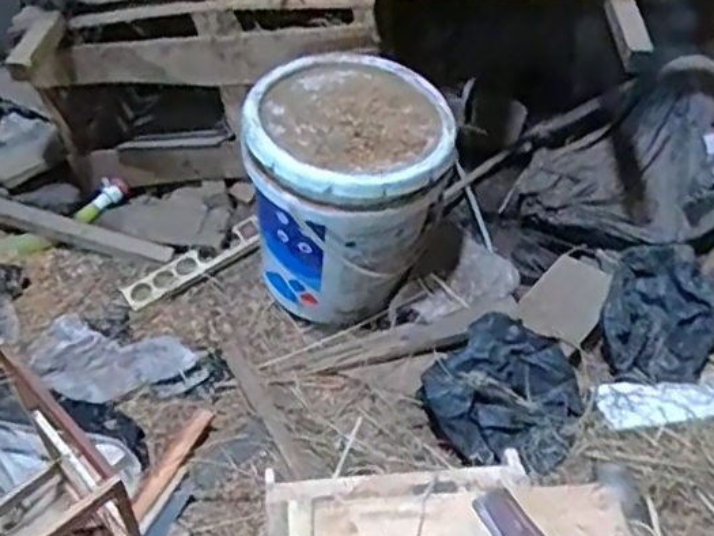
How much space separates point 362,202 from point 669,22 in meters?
1.133

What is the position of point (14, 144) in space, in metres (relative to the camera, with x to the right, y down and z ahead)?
(-0.702, -0.252, 1.599)

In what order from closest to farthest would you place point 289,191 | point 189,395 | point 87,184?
point 289,191
point 189,395
point 87,184

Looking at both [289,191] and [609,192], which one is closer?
[289,191]

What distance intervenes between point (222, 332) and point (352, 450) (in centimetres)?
36.8

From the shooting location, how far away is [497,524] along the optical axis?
0.695 meters

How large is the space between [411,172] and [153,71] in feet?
1.627

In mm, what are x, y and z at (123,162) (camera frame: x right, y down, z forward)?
(-431, -194, 1434)

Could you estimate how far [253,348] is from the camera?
1.264 meters

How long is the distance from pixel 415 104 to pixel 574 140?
16.09 inches

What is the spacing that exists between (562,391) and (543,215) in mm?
374

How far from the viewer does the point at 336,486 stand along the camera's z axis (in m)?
0.791

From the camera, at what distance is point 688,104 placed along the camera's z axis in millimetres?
1374

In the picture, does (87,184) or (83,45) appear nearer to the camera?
(83,45)

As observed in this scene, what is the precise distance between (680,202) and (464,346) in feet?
1.590

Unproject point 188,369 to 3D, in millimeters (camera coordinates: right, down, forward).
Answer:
(-258, 155, 1188)

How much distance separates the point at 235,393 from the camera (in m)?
1.186

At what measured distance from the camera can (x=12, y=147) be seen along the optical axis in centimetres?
159.6

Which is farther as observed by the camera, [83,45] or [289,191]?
[83,45]

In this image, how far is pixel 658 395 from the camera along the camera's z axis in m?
1.119

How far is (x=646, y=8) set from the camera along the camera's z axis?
5.817ft

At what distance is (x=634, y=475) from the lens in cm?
101.3

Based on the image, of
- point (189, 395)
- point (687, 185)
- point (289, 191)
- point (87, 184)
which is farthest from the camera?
point (87, 184)
